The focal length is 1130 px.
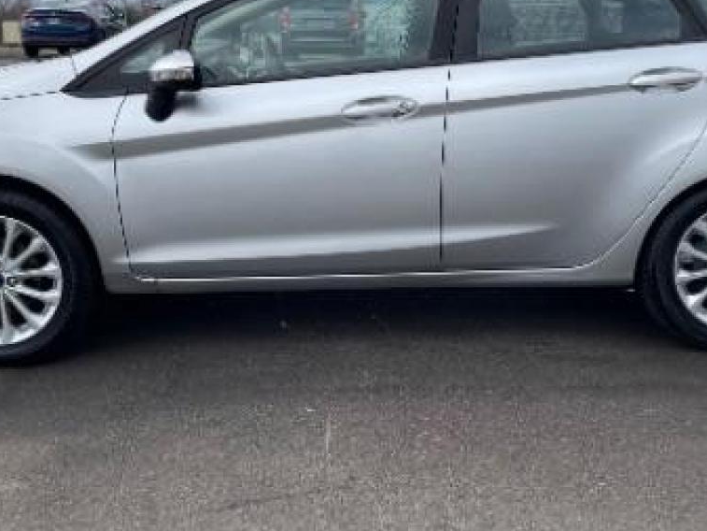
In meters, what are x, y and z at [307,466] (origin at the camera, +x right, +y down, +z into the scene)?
(-0.14, 0.64, 3.67)

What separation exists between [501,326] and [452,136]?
3.52 ft

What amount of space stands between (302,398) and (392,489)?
0.84 m

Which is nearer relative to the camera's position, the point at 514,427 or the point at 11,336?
the point at 514,427

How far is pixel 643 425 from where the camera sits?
13.0 feet

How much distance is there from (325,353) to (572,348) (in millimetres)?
1043

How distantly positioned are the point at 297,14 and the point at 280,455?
1.82 metres

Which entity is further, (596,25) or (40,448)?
(596,25)

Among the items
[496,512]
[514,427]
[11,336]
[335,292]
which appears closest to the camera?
[496,512]

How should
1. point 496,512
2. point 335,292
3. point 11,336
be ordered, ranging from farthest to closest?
point 335,292
point 11,336
point 496,512

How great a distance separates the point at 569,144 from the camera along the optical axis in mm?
4458

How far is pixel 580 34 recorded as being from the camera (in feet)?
14.9

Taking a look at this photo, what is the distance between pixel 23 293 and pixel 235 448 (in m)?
1.31

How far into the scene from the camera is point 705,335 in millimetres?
4655

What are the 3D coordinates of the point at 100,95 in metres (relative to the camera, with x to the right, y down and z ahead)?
(-1.01, -0.67, 4.49)

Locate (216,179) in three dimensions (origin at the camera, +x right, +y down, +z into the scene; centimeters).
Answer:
(-54, -34, 446)

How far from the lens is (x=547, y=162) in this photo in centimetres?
447

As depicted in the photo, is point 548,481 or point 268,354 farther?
point 268,354

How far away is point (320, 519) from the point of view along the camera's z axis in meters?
3.32

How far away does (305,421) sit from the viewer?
159 inches

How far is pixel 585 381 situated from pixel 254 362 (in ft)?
4.38

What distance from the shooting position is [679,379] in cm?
441

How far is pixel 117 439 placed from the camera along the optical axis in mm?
3924
